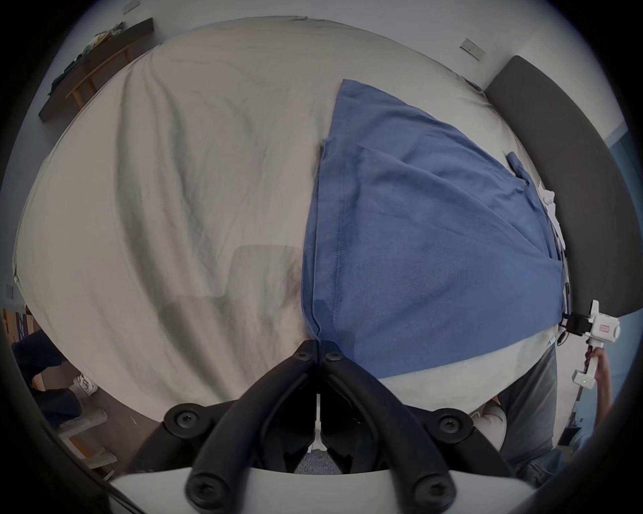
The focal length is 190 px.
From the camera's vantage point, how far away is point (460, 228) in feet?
0.605

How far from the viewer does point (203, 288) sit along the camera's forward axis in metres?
0.145

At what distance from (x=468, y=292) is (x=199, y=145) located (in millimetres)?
345

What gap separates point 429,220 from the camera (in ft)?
0.584

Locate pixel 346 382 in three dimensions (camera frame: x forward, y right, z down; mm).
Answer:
(69, 10, 52)

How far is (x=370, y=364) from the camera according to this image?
0.500ft

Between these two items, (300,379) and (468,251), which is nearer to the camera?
(300,379)

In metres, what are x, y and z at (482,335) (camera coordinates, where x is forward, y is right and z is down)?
(0.173, 0.205, 0.099)

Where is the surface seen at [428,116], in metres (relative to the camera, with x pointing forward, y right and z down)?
(0.217, 0.170, -0.224)

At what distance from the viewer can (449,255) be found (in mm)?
176

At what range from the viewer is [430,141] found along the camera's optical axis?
0.207 meters

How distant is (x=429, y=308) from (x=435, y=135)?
0.248 meters

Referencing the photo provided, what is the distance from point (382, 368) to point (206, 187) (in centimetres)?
24.2

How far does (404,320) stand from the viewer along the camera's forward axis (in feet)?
0.529

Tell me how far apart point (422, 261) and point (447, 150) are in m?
0.189

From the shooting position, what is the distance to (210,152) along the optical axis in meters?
0.156

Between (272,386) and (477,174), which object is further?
(477,174)

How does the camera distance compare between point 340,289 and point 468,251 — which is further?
point 468,251

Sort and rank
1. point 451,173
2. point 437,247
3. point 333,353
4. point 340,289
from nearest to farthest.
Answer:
point 333,353
point 340,289
point 437,247
point 451,173

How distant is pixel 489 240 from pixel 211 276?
1.060 ft

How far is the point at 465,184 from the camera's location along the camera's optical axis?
0.202 m

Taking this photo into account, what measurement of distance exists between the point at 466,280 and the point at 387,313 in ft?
0.363

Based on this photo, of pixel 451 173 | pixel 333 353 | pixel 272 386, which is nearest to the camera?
pixel 272 386
